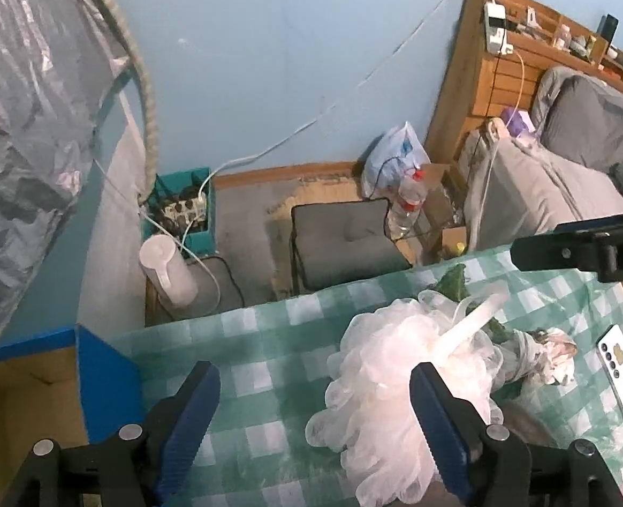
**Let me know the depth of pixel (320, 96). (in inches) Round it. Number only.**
44

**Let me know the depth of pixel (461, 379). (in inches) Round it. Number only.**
7

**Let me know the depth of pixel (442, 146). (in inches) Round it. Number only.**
49

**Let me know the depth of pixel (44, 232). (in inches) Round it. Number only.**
15

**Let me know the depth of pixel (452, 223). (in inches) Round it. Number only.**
44

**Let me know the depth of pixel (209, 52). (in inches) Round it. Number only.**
35

